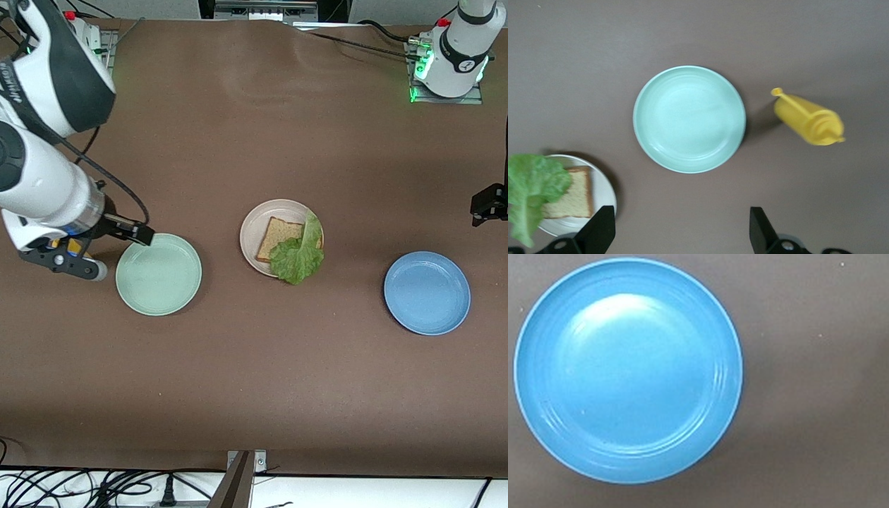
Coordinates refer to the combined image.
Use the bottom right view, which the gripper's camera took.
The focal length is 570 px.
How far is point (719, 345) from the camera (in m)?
0.50
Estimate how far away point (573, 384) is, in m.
0.51
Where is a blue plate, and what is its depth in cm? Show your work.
Position in the image: (630, 367)
Edges: (547, 290), (708, 451)
Apparent span = sqrt((708 - 547)^2 + (451 - 290)^2) = 228 px
True span ≈ 19.9 cm
Distance = focal length * true span / apparent span = 570 * 19.9 / 228 = 49.8 cm
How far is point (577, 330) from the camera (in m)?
0.50
